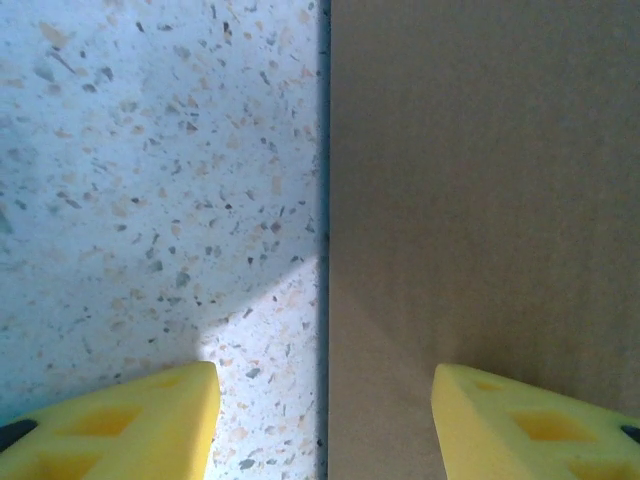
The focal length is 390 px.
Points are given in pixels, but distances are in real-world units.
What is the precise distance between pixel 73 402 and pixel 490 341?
8.6 centimetres

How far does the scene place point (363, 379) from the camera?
11.5 cm

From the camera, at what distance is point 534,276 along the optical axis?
81mm

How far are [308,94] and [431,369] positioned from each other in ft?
0.267

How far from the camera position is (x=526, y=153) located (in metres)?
0.079

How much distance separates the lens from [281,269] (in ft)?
0.360

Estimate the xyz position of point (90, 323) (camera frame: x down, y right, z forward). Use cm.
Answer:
(1.7, -4.6, 7.7)

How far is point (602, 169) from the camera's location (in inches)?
2.82

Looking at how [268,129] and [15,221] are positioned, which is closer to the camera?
[15,221]

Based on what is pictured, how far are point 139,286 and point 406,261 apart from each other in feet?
0.209

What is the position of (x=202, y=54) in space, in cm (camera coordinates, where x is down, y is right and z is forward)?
(-4.2, -2.7, 8.8)

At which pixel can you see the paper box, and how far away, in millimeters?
(480, 200), 87 millimeters

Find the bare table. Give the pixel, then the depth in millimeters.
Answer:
(150, 150), 82 millimeters

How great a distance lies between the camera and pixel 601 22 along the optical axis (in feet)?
0.229

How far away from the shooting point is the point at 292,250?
4.40 inches

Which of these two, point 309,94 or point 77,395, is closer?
point 77,395

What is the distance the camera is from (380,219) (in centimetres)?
10.4
